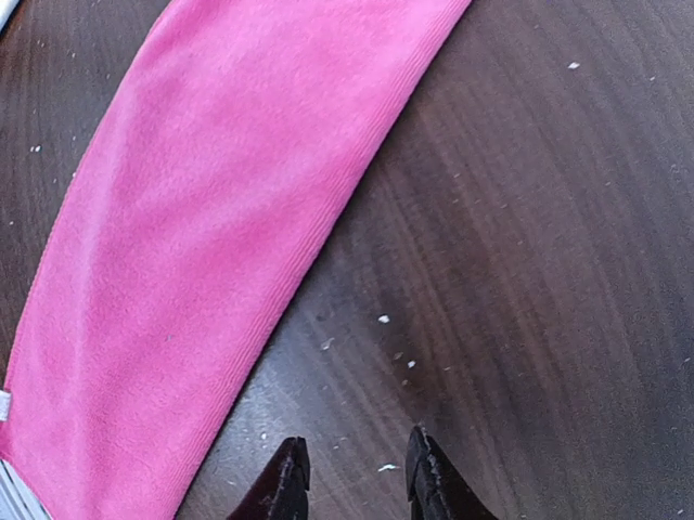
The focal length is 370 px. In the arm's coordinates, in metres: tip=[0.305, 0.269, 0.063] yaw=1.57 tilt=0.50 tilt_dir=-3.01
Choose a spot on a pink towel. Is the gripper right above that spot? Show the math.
Pink towel: at (254, 108)
Going straight down, the gripper lands at: (367, 401)
Error right in the picture ≈ -0.047 m
Error up in the picture ≈ 0.126 m
Picture right, in the arm's axes = (cos(yaw), sin(yaw)) = (cos(1.57), sin(1.57)) = (0.001, 1.000)
Picture up, in the arm's axes = (-sin(yaw), cos(yaw)) = (-1.000, 0.001)
Move = error right * picture right + error up * picture up = -0.047 * (0.001, 1.000) + 0.126 * (-1.000, 0.001) = (-0.126, -0.047) m
Goal = tip + move = (0.305, 0.269) + (-0.126, -0.047) = (0.179, 0.222) m
Length of the move = sqrt((-0.126)^2 + (-0.047)^2) = 0.134 m
Lined up (within 0.02 m)? 0.134 >= 0.02, so no
